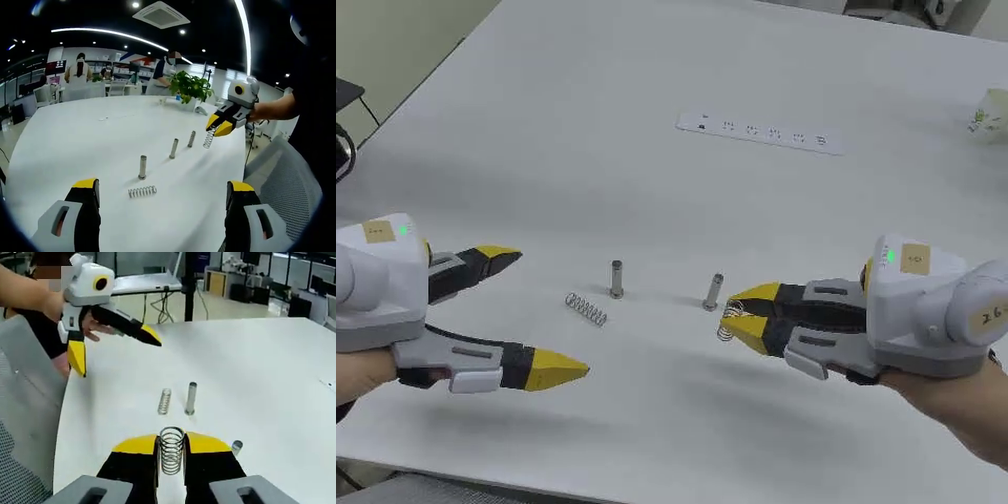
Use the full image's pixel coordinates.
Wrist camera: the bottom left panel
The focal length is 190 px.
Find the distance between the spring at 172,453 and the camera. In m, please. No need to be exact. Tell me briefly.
In camera coordinates, the spring at 172,453 has a depth of 0.12 meters.

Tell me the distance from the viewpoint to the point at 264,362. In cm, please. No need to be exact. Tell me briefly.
Relative to the camera, the point at 264,362 sits at a depth of 43 centimeters.

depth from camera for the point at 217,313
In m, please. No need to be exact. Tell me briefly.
The point at 217,313 sits 3.42 meters from the camera.

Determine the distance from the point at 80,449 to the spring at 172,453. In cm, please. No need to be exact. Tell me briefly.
As the crow flies, the point at 80,449 to the spring at 172,453 is 17 centimeters.

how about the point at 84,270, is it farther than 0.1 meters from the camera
Yes.

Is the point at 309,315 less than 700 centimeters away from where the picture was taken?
Yes.

